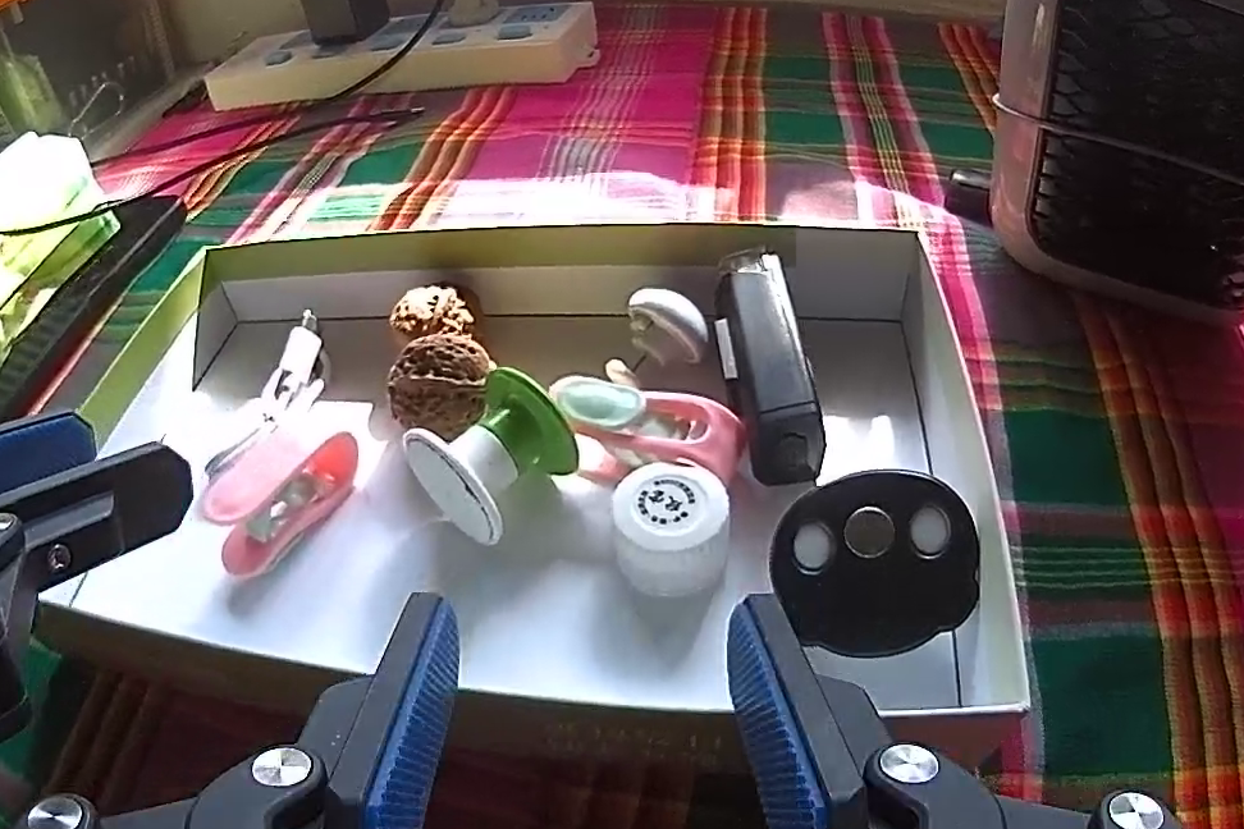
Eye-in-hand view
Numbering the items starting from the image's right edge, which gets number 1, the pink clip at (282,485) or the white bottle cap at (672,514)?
the white bottle cap

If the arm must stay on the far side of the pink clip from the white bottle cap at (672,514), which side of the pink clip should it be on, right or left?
left

